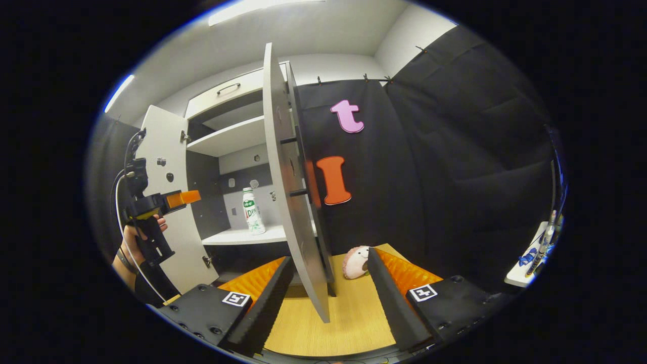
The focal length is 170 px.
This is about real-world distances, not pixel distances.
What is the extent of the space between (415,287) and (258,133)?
0.742 metres

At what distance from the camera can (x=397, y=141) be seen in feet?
3.198

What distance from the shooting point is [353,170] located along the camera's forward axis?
971 millimetres

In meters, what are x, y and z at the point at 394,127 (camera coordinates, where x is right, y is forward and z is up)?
(0.485, 0.976, 0.460)

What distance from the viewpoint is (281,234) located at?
1.886 ft

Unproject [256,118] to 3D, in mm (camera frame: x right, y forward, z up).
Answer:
(-249, 506, 278)

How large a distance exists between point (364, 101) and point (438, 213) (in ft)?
3.280

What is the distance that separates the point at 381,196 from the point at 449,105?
78.6cm

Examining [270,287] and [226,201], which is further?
[226,201]

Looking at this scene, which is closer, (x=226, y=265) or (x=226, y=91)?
(x=226, y=91)

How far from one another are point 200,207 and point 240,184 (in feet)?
0.933

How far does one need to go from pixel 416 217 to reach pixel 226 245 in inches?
46.84

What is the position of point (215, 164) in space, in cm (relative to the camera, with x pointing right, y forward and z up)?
(-62.3, 76.5, 13.8)

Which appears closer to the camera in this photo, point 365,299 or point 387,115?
point 365,299

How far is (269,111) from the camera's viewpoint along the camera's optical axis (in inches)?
9.35

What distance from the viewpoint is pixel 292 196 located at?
0.885ft

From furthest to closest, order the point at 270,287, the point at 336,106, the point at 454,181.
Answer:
the point at 336,106, the point at 454,181, the point at 270,287

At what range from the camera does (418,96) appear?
2.595 ft

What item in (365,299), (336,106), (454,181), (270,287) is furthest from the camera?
(336,106)

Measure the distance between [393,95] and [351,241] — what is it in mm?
1257

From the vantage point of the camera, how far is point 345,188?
3.186 ft

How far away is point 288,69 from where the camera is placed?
48.7 cm

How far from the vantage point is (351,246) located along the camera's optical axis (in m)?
0.982
